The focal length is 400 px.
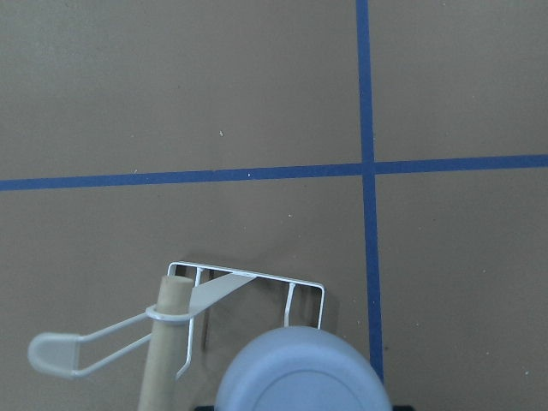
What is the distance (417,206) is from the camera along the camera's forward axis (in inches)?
12.68

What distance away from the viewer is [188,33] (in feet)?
1.183

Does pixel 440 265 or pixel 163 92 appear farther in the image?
pixel 163 92

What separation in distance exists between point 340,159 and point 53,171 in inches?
10.41

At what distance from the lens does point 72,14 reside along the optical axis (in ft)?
1.244

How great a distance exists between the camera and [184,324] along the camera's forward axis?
166mm

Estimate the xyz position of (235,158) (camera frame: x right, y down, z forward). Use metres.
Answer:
(-0.033, -0.042, 0.346)

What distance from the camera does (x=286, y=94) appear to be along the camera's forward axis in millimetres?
344

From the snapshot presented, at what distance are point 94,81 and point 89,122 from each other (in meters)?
0.039

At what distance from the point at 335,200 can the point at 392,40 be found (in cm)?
14.3

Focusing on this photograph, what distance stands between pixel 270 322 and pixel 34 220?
239 mm

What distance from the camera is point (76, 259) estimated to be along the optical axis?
36.1cm

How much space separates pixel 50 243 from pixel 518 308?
1.321ft

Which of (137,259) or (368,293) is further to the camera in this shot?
(137,259)

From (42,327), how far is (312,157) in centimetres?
28.8

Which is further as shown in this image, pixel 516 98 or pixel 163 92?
pixel 163 92

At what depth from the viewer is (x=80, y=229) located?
1.190 ft

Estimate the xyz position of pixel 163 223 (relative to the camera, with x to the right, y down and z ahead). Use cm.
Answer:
(-9.7, 1.4, 35.2)

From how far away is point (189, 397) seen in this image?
337mm

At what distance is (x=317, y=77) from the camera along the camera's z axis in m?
0.341

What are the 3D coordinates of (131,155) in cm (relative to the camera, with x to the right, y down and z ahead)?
(-12.9, -4.7, 36.1)
